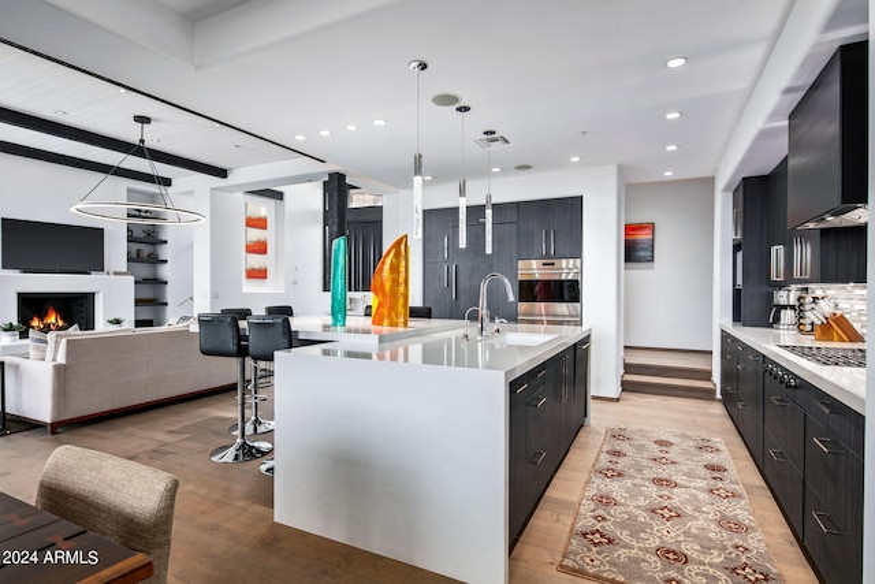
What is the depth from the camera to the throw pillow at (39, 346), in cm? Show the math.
Opposite edges: (38, 330), (38, 360)
True size across the view ≈ 25.3 cm
Size in the image = 360 - 330 = 30 px
Focal length ≈ 470 px
Distance from the camera = focal length * true size / size in the image = 470 * 25.3 / 30 = 396.4 cm
